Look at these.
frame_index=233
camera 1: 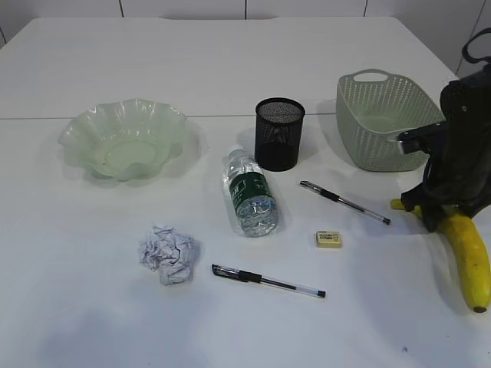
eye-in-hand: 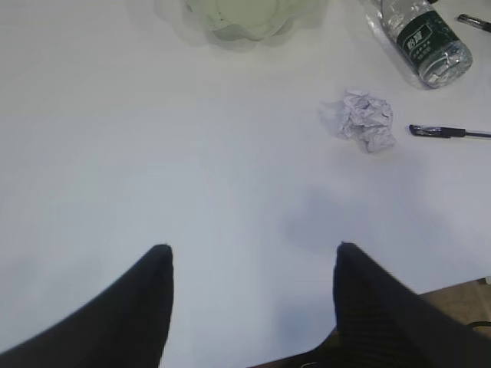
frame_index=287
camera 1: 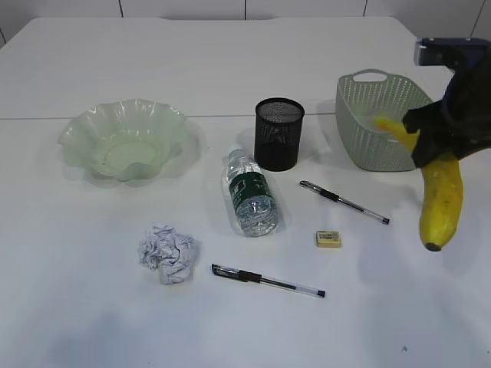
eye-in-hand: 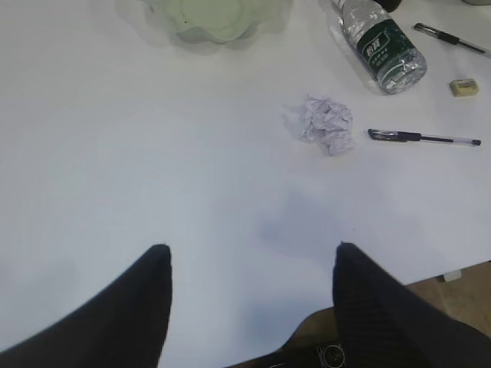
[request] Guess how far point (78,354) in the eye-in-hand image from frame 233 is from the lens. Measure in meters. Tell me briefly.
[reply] 0.065 m from the camera.
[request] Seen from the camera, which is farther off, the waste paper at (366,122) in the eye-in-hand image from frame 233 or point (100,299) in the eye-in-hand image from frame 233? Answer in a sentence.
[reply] The waste paper at (366,122) in the eye-in-hand image from frame 233 is deeper.
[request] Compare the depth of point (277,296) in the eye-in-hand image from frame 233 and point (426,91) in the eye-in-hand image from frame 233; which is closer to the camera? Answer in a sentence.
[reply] Point (277,296) in the eye-in-hand image from frame 233 sits closer.
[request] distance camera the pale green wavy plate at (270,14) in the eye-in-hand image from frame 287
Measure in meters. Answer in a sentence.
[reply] It's 0.555 m away.
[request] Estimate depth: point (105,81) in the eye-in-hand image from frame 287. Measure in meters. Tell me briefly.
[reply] Close to 0.489 m.
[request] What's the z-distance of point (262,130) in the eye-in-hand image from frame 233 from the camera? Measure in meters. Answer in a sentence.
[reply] Its depth is about 0.475 m.
